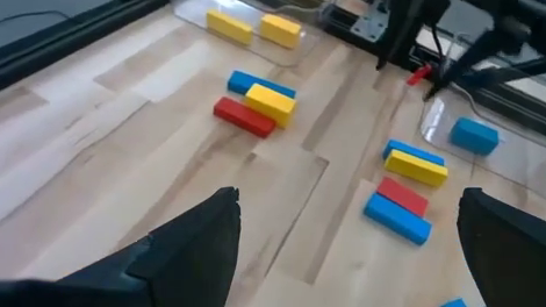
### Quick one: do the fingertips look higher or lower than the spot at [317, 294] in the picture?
In the picture, the fingertips appear higher than the spot at [317, 294].

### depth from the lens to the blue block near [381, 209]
16.7 inches or so.

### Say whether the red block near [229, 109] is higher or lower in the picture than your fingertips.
In the picture, the red block near [229, 109] appears higher than the fingertips.

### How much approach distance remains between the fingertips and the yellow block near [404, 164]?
It's 13.4 inches.

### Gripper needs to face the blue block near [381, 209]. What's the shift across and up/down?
Translate 2.4 inches right and 6.5 inches down.

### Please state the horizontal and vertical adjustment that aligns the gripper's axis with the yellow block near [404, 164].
Shift 3.9 inches right and 5.5 inches down.

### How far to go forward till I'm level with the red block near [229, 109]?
I'd say 14.1 inches.

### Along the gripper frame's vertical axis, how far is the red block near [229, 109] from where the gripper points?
Move the gripper 2.8 inches down.

